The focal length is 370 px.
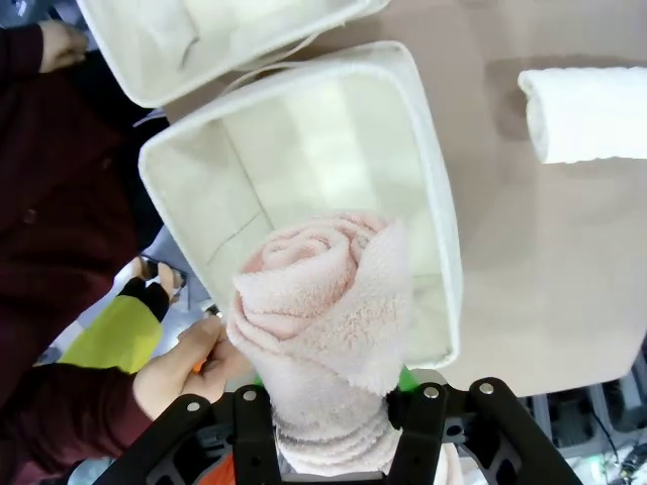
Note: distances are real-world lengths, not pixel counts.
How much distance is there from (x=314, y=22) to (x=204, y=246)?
0.216 metres

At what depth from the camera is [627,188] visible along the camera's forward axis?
0.991 ft

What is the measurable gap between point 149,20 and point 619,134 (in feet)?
1.430

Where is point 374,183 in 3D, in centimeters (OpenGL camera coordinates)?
(5.3, 6.7, -37.5)

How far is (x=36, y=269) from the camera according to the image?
0.328m

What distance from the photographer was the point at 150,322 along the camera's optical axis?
169.2 cm

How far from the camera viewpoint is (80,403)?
0.282 meters

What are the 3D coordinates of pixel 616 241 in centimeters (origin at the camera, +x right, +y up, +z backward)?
(35.2, 0.7, -34.1)

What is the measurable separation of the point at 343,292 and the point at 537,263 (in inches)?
14.70

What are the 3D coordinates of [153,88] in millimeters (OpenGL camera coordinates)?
(-150, 141, -280)

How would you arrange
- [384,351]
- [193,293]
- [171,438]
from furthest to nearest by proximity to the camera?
[193,293], [384,351], [171,438]

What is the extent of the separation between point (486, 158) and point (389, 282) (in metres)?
0.284

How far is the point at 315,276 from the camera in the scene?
4.22 inches

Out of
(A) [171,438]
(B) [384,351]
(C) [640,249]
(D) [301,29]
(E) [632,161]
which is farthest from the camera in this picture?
(C) [640,249]

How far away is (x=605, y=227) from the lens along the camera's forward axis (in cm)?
33.6

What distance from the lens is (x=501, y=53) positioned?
0.270m

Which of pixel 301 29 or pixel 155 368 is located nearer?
pixel 301 29

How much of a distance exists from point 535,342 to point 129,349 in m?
1.637

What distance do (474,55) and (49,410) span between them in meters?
0.540

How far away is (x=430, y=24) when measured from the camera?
27.3 centimetres

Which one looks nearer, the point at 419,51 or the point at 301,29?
the point at 301,29

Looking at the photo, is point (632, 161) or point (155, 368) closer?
point (155, 368)

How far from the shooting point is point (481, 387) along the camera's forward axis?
0.331 feet
